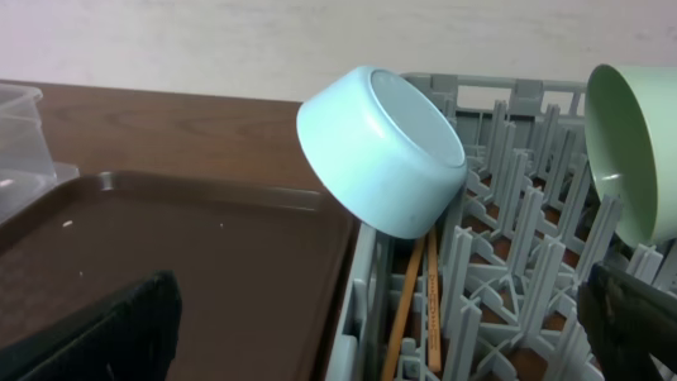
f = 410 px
L/R of the mint-green bowl at (667,166) w.r.t. gripper: right
the white bowl at (384,153) left-right offset relative to the gripper (cm): 0.5 to the right
the white bowl at (384,153) distance along gripper axis (cm): 12.4
jaw tips to the mint-green bowl at (667,166) forward along the gripper's pointing direction (cm): 11.2
